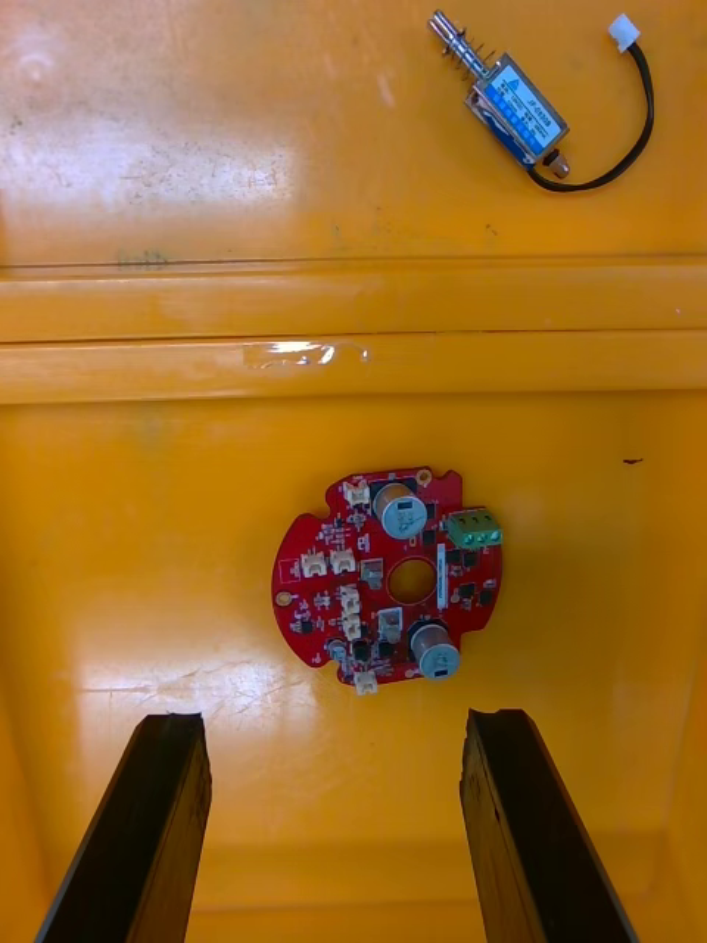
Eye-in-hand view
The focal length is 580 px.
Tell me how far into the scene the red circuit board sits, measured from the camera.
20.9 cm
